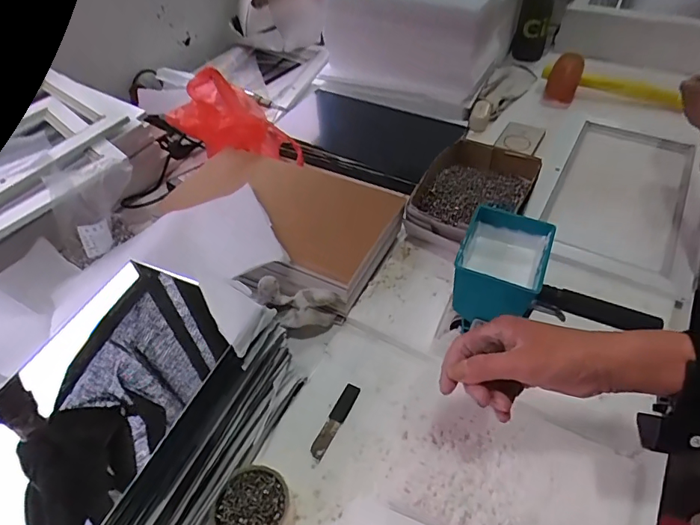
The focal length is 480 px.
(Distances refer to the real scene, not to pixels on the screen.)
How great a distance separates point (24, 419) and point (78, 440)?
0.149 m

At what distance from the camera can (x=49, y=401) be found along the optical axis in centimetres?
126.0

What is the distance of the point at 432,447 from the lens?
0.575 meters

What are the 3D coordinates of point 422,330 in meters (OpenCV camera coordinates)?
(0.105, 0.098, 0.687)

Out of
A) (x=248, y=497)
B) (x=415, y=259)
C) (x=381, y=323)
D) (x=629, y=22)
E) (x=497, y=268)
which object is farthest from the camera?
(x=629, y=22)

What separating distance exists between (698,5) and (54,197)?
4.543ft

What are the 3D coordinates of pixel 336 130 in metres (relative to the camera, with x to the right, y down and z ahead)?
(-0.037, -0.353, 1.280)

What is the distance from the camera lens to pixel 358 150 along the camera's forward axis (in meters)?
1.315

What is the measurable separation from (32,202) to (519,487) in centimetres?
76.1

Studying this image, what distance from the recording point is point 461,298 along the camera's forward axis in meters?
0.552

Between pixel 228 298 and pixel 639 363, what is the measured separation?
1.266 ft

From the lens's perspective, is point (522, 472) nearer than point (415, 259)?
Yes

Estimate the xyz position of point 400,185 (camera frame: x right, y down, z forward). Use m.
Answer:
(0.098, -0.151, 0.932)

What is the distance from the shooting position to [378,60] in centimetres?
115.7

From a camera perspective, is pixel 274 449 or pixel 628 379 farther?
pixel 274 449

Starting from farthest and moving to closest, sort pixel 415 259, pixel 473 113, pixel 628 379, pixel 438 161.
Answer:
pixel 473 113 → pixel 438 161 → pixel 415 259 → pixel 628 379

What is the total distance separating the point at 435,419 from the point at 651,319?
0.271m

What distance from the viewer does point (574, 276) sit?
746mm

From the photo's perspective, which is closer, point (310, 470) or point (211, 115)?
point (310, 470)

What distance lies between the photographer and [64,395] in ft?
4.242

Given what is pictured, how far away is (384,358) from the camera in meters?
0.673

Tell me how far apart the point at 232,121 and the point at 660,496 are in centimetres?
88.3

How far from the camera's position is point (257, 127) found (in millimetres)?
947
